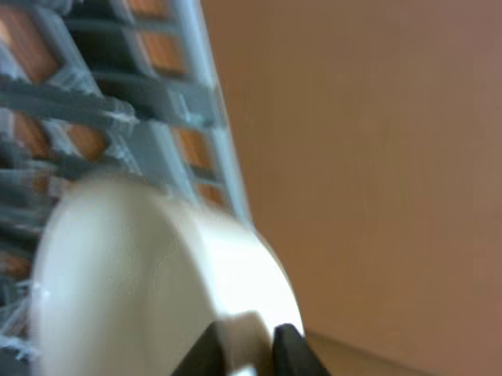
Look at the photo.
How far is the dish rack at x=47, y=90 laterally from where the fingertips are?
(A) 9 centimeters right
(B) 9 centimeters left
B
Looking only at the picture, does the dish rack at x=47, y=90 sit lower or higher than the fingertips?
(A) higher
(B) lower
A
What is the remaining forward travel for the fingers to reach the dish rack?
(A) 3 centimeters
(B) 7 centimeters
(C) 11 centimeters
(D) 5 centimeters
C
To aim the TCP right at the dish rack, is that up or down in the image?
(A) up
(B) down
A
